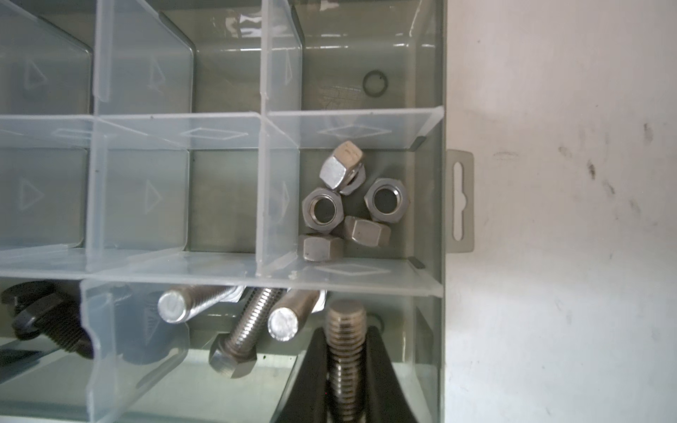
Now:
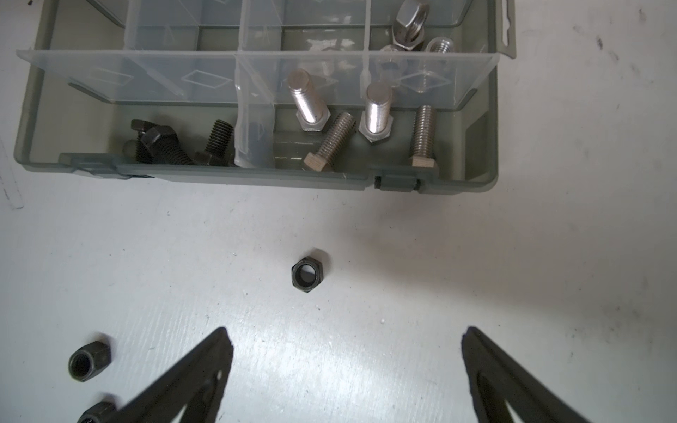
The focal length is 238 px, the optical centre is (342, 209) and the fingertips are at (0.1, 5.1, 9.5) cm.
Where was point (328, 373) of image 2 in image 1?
out of view
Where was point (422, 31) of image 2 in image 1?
[362, 172]
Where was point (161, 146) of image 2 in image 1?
[44, 322]
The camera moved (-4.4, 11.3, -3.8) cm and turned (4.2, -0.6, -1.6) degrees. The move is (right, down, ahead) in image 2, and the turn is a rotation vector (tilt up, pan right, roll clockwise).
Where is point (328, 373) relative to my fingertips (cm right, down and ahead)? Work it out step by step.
Match in image 1: out of view, so can't triangulate
Depth by eye ~ 16.9 cm
Right of the camera ~ -1.0 cm
Down from the camera ~ 10.9 cm
From the fingertips = (right, down, depth) - fingertips = (-1.0, 10.9, 16.9) - (0.1, 5.1, 9.5) = (-1.1, 5.8, 7.4) cm
Is that point where the fingertips would close? no
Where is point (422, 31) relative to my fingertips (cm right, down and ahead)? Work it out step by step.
Match in image 1: (362, 172)
Lens distortion: small
With the camera's turn undone = (362, 172) rotated by (-4.2, 0.6, 1.6) degrees = (365, 190)
Disparity in y = 190 - 31 = 159 px
Pixels from centre = 190 - 209 = -19 px
Depth = (focal length * move down - pixels from centre * move ahead) / disparity = (238 * 11.3 - (-19) * (-3.8)) / 159 = (2689.4 - 72.2) / 159 = 2617.2 / 159 = 16.5 cm
Right of the camera ~ 5.6 cm
Down from the camera ~ -11.5 cm
From the fingertips = (right, down, depth) - fingertips = (5.6, -11.5, 16.5) - (0.1, 5.1, 9.5) = (5.5, -16.6, 7.0) cm
Is that point where the fingertips would close? no
